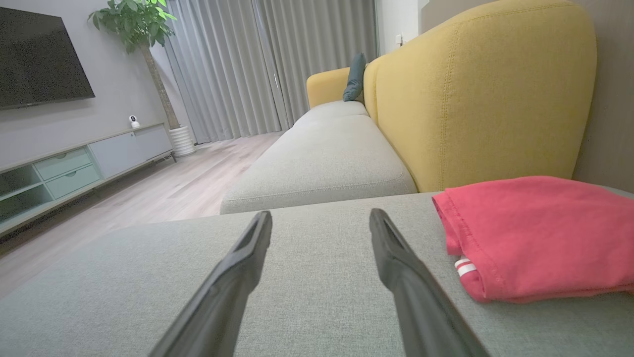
Judge whether the potted plant at pixel [143, 29] lies more than 630 centimetres away from the camera. Write 1 for yes and 0 for no. Answer: 0
Check whether the distance from the camera to the garment at pixel [539, 238] exceeds 10 centimetres. Write 1 for yes and 0 for no. Answer: 1
For this image, determine the depth of the point at [95, 17]. [centimeters] Digits only. Answer: 241.8
What's the range from the camera to the TV cabinet at pixel [74, 168] in centimeters? Digits only. Answer: 187.8
From the camera, how far is the point at [466, 140] in centimeters? Digits only. Answer: 50.0
Along the viewing direction, how far away is the point at [222, 42] in centimeters? Digits only. Answer: 345.6
Say how far the TV cabinet at pixel [74, 168] is from the garment at pixel [539, 238]. [centimeters] Digits only. Answer: 273.0
Given the point at [513, 48] and the point at [168, 71], return the one farther from the camera. Answer: point at [168, 71]
